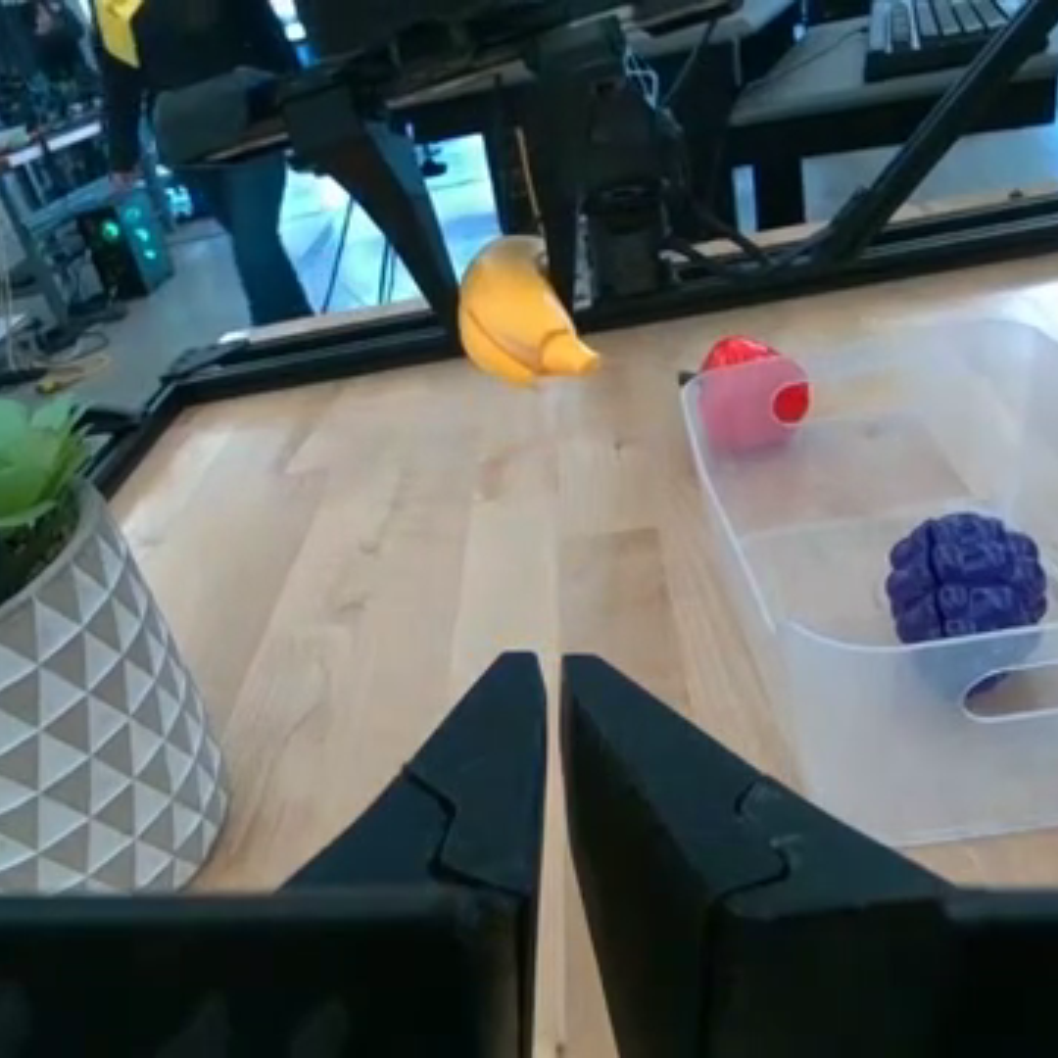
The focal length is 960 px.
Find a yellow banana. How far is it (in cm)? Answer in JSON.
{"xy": [524, 342], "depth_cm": 28.3}
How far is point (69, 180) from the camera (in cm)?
455.2
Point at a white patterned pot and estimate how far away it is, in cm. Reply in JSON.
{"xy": [1, 768], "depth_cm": 26.4}
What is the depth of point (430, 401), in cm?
65.5
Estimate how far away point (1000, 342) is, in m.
0.393
